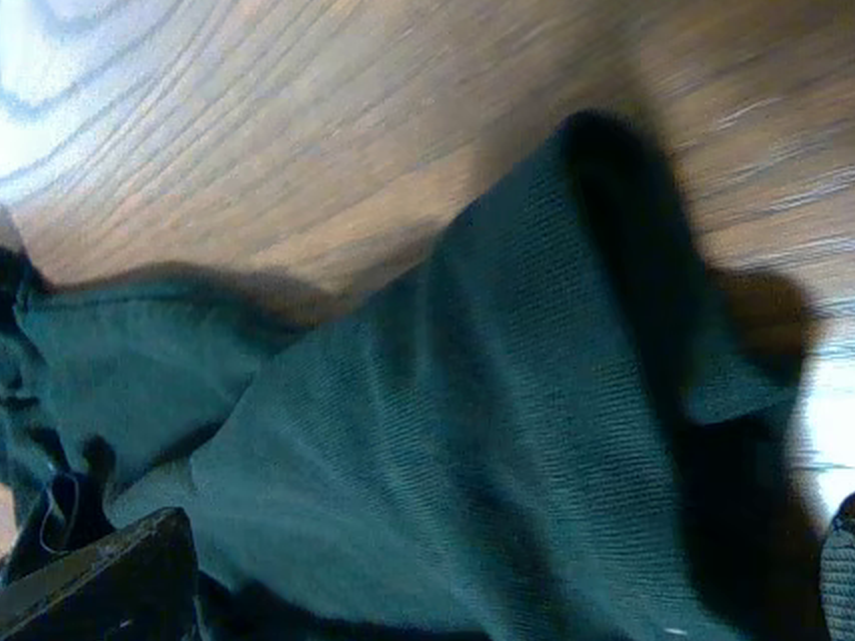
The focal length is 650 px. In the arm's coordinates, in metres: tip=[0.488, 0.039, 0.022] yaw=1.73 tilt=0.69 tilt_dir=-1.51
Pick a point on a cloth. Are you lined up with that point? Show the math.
Cloth: at (465, 467)
Going straight down, the gripper lands at: (560, 519)
Gap right in the image ≈ -0.020 m
Gap up in the image ≈ 0.002 m
Image right, in the arm's axes = (cos(yaw), sin(yaw)) = (cos(1.73), sin(1.73)) = (-0.159, 0.987)
Image up, in the arm's axes = (-sin(yaw), cos(yaw)) = (-0.987, -0.159)
Move = gap right · image right + gap up · image up = -0.020 · (-0.159, 0.987) + 0.002 · (-0.987, -0.159) = (0.001, -0.020) m
Goal = tip + move = (0.488, 0.039) + (0.001, -0.020) = (0.489, 0.019) m
Distance to move = √(0.001² + (-0.020)²) = 0.02002 m
Lined up (within 0.02 m)? 0.02002 ≥ 0.02, so no
